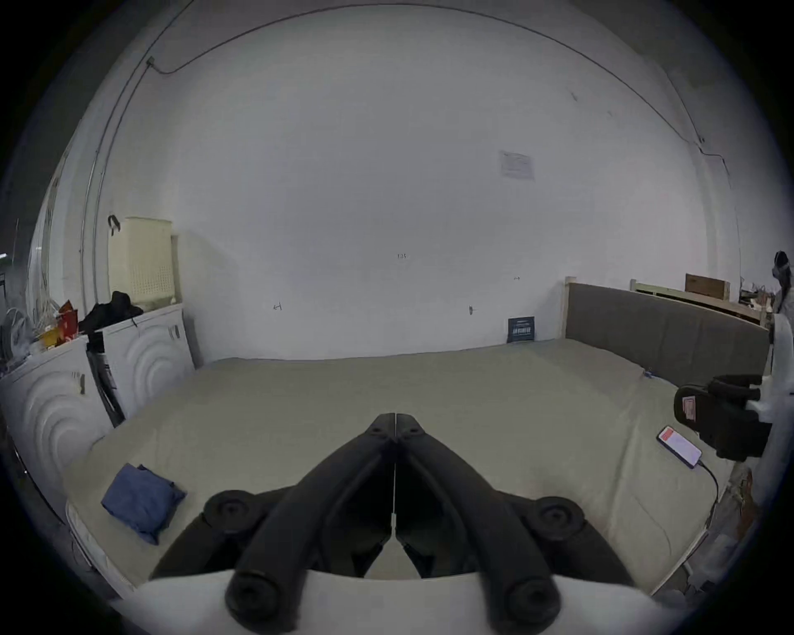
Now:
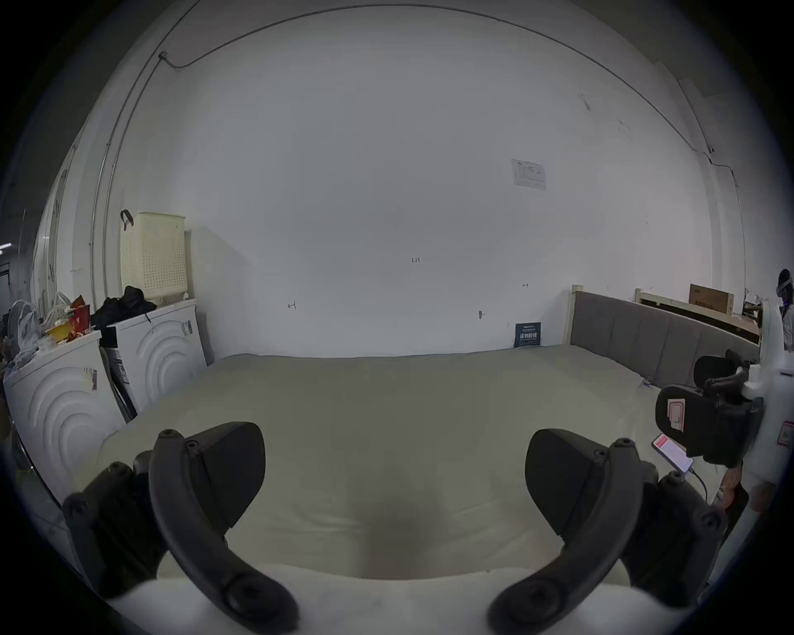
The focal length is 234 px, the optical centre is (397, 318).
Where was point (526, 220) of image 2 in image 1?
[515, 212]
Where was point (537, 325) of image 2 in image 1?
[531, 319]
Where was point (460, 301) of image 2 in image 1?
[449, 297]
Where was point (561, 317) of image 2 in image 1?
[555, 310]
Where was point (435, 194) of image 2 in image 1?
[420, 189]
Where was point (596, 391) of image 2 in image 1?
[595, 385]
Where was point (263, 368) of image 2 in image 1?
[250, 371]
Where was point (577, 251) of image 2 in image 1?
[569, 242]
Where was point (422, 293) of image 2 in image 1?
[409, 290]
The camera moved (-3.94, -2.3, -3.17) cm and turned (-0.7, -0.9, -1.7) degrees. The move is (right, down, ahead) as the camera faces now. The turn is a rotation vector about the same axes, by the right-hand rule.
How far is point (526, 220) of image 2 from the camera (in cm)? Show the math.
In image 1: (515, 212)
Lens distortion: too large to triangulate
Depth by eye ~ 107.2 cm
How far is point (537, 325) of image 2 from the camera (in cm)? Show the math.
In image 1: (531, 319)
Lens distortion: too large to triangulate
Depth by eye ~ 119.9 cm
